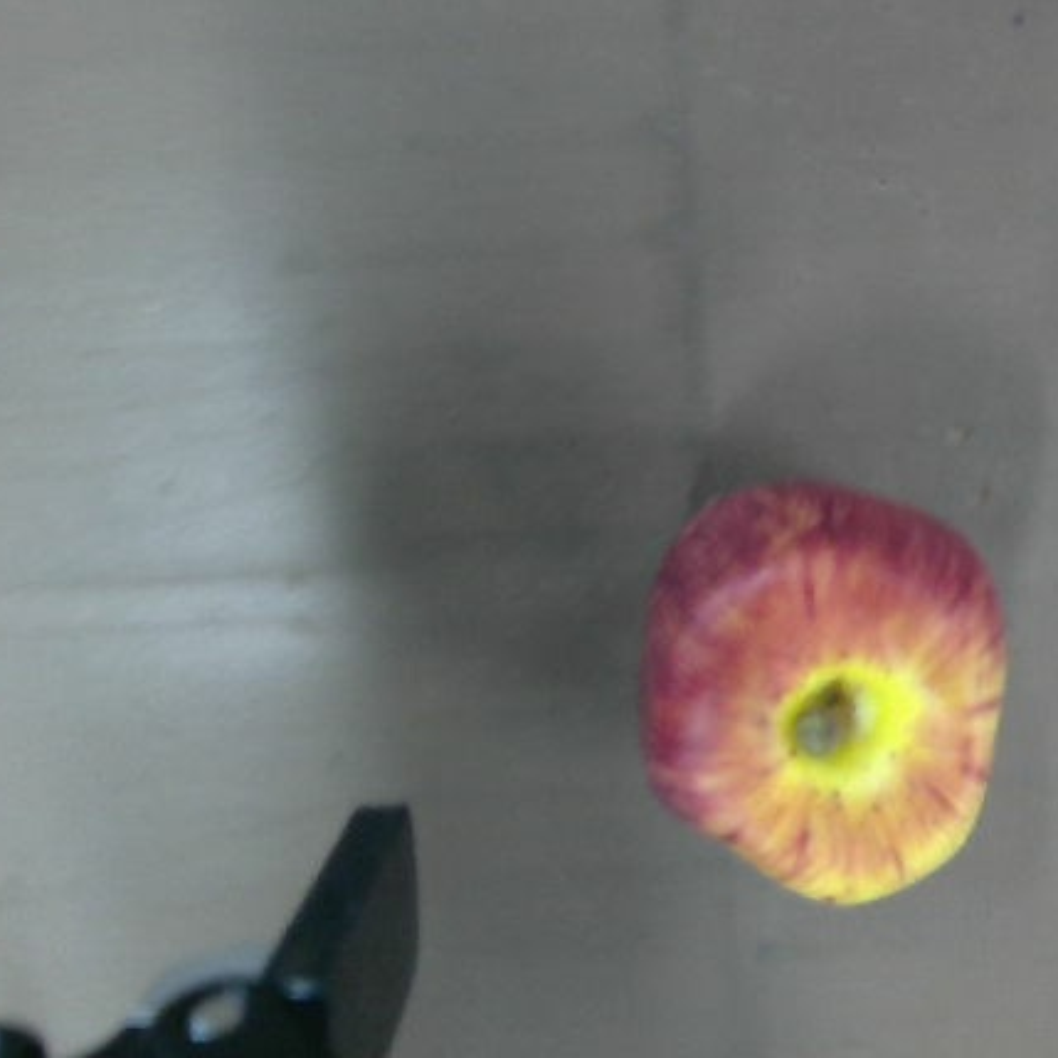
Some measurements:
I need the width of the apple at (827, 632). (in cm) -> 5.5
